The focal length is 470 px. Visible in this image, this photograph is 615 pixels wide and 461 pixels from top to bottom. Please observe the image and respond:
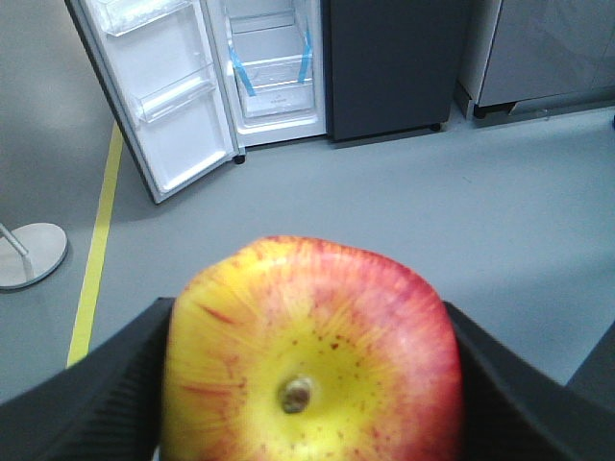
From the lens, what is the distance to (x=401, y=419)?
3.50 inches

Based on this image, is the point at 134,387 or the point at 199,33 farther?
the point at 199,33

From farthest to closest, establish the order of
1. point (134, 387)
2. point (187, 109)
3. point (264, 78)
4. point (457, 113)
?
point (457, 113) > point (264, 78) > point (187, 109) > point (134, 387)

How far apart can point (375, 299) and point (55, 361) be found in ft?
4.87

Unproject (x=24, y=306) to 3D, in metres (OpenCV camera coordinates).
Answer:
(-0.870, 0.281, 1.477)

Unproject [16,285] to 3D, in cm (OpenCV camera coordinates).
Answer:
(-91.1, 21.9, 150.5)

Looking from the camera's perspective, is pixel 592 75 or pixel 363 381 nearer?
pixel 363 381

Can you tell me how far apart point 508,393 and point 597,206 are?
175.7 centimetres

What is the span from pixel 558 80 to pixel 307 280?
6.770 feet

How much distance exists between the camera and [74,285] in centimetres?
151.6

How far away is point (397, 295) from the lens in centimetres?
9.7

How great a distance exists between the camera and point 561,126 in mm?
1865

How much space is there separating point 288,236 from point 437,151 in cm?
180.8

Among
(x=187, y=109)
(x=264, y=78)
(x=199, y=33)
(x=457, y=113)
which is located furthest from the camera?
(x=457, y=113)

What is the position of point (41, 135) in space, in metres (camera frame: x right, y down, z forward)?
(-1.171, -0.356, 2.115)

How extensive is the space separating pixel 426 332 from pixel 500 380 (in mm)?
17

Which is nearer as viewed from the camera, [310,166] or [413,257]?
[413,257]

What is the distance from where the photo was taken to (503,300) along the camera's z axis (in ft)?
4.46

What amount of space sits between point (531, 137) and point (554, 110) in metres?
0.21

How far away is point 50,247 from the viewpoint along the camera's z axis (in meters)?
1.60

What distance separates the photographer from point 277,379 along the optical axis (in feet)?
0.30

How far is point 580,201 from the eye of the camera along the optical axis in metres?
1.59

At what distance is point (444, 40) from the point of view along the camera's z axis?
1.64m
